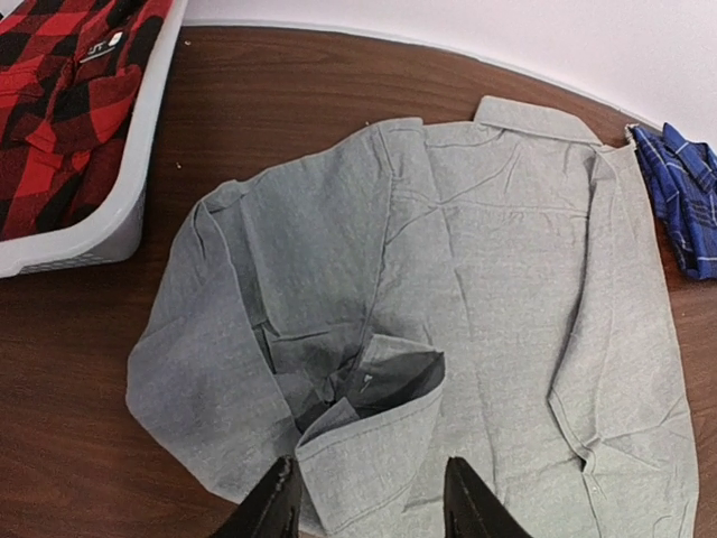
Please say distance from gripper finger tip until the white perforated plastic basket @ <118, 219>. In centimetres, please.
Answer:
About 13.6 centimeters.
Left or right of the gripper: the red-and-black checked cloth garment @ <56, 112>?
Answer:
Left.
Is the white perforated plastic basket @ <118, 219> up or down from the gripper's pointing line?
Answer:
Up.
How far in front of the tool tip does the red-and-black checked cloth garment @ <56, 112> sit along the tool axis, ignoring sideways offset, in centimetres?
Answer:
About 11.3 centimeters.
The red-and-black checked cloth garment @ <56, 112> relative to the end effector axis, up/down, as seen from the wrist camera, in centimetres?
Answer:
Up 11.3 centimeters.
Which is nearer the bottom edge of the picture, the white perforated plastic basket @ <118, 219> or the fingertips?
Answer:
The fingertips.
